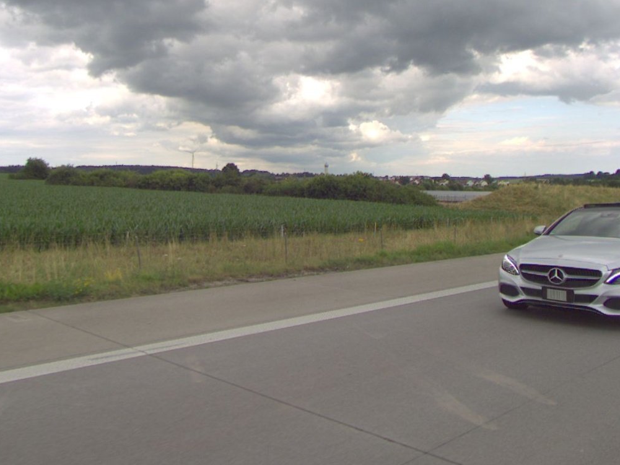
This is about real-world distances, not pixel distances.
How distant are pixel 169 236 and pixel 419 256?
15.6 metres

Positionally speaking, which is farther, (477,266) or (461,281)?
(477,266)

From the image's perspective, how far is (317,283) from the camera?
1074 cm

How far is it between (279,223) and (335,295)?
951 inches

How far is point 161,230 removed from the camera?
27734mm

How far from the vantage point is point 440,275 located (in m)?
12.2

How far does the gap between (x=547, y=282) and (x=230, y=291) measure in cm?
434

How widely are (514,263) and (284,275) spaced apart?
432cm

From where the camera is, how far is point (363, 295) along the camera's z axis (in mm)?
9472

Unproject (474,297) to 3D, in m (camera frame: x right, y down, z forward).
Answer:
(2.38, 0.91, 9.65)

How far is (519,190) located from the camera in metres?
74.7

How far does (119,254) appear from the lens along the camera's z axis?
23.2 m

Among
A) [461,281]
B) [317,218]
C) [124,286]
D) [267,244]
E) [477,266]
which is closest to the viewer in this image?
[124,286]

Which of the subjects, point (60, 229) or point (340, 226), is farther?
point (340, 226)

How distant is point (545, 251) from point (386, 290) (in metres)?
2.56

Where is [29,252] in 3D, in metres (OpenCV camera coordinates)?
(-10.08, 0.74, 21.02)

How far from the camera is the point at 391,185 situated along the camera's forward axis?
79.3m

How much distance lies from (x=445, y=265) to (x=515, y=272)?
5.45 m

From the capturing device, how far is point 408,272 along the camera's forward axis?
41.2 feet

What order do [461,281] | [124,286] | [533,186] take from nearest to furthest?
[124,286] → [461,281] → [533,186]

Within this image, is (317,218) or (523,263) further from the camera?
(317,218)

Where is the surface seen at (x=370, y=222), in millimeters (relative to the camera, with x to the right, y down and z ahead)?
(3649, -639, 39640)

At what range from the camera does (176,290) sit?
948 cm
